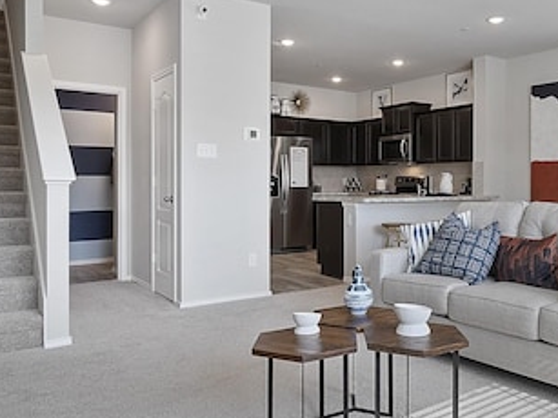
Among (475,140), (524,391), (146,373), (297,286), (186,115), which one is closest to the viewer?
(524,391)

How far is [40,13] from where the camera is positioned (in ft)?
16.7

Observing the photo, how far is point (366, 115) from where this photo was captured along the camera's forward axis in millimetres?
9635

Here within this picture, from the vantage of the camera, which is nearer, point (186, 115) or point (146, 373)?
point (146, 373)

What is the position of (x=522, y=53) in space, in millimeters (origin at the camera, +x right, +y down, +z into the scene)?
(3078, -1967, 6622)

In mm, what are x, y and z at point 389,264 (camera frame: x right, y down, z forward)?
(757, 371, 3737)

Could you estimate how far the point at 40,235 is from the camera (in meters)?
4.29

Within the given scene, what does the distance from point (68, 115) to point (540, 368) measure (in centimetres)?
664

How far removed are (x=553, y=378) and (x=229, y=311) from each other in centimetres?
275

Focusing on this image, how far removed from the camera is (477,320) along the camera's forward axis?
2.97 meters

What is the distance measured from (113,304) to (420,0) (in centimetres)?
379

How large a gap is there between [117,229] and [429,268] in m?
3.95

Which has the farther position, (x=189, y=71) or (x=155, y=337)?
(x=189, y=71)

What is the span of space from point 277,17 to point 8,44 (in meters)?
2.91

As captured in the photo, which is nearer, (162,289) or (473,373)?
(473,373)

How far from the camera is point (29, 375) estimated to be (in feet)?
11.5

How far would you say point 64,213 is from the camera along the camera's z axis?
4.08 metres

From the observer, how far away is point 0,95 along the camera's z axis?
5903 mm

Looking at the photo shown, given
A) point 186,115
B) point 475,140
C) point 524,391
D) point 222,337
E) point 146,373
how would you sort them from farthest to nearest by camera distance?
point 475,140
point 186,115
point 222,337
point 146,373
point 524,391

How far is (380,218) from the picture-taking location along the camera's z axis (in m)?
6.02

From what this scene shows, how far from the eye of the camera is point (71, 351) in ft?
12.8

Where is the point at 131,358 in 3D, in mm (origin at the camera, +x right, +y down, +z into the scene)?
(-852, 899, 3690)

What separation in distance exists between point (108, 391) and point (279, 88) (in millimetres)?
6717
